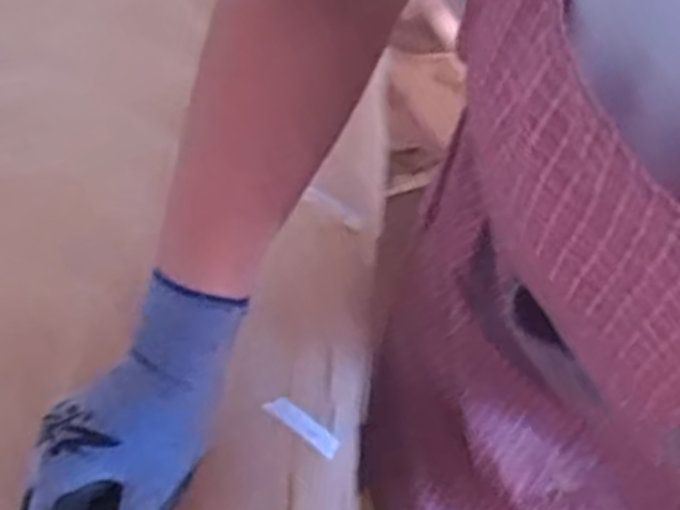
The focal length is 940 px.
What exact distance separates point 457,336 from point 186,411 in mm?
216

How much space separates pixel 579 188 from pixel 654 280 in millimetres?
33

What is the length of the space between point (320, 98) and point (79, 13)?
338 millimetres

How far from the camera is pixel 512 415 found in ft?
2.024

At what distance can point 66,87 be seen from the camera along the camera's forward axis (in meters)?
0.684

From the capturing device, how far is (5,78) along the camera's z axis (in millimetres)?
688

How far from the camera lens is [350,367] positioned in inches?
23.49

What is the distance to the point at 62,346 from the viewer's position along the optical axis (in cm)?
55.7

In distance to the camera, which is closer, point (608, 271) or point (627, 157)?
point (627, 157)

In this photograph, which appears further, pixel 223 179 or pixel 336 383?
pixel 336 383

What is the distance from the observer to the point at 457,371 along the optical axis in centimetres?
61.8

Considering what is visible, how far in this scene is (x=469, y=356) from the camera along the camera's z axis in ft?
2.013

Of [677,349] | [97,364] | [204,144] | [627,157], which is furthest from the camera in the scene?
[97,364]

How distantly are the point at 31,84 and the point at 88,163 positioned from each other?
92 millimetres

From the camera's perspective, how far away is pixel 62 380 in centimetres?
54.5

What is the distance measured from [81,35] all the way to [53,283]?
8.59 inches

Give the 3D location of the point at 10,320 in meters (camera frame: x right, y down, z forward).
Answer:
(-0.199, 0.039, 0.570)

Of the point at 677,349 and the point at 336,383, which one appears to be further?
the point at 336,383

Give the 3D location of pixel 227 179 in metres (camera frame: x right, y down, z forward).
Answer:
(-0.054, -0.036, 0.455)

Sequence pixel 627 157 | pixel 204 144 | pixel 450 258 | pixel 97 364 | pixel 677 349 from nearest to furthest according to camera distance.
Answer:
pixel 627 157 → pixel 677 349 → pixel 204 144 → pixel 97 364 → pixel 450 258

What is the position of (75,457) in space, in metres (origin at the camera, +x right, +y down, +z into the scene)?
(-0.127, 0.098, 0.453)

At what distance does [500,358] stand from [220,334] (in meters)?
0.217

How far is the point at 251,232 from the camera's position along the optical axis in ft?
1.557
